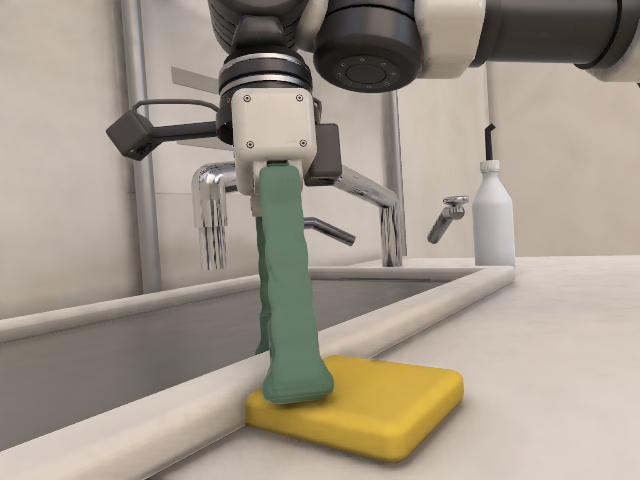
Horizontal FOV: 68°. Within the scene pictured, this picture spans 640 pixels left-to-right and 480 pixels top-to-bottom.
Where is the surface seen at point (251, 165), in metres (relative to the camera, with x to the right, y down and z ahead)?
(-0.040, -0.043, 0.273)

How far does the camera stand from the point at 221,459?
0.219 metres

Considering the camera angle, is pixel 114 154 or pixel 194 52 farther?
pixel 194 52

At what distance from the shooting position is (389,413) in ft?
0.701

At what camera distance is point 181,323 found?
536 millimetres

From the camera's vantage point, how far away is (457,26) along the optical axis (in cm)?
30.8

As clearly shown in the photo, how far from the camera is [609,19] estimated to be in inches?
12.75

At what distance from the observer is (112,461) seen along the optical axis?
18.8 centimetres

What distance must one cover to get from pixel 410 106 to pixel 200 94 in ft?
2.981

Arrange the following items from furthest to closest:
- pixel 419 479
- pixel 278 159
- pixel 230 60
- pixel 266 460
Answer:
pixel 230 60 → pixel 278 159 → pixel 266 460 → pixel 419 479

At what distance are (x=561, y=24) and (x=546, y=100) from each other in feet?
6.792

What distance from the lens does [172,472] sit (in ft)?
0.690

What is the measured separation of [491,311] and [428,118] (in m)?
1.284

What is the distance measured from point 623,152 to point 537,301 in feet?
5.941

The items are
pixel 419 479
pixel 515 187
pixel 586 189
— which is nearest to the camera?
pixel 419 479

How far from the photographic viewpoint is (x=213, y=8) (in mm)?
310

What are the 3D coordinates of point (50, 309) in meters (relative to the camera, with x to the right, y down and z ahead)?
(-0.349, 0.090, 0.611)

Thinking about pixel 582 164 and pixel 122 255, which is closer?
pixel 122 255

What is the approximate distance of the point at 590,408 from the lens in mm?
249

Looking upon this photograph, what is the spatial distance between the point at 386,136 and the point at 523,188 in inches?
43.87

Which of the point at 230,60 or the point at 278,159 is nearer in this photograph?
the point at 278,159

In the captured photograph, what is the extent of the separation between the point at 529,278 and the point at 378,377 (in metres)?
0.571

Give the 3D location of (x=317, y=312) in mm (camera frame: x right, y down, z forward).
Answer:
(-3, 84, 549)
